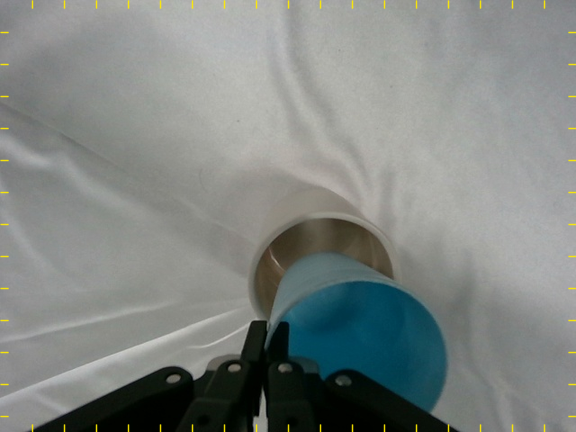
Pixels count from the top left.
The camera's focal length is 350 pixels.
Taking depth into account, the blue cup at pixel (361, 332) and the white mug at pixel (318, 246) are 9.5 centimeters apart.
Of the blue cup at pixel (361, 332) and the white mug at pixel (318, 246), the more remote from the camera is the white mug.
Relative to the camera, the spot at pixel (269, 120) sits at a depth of 26.5 centimeters.
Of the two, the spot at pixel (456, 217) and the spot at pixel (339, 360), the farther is the spot at pixel (456, 217).
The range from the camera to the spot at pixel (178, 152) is 27.0 centimeters.
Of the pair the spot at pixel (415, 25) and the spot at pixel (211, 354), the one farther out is the spot at pixel (211, 354).
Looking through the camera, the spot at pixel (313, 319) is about 22.7 centimeters away.
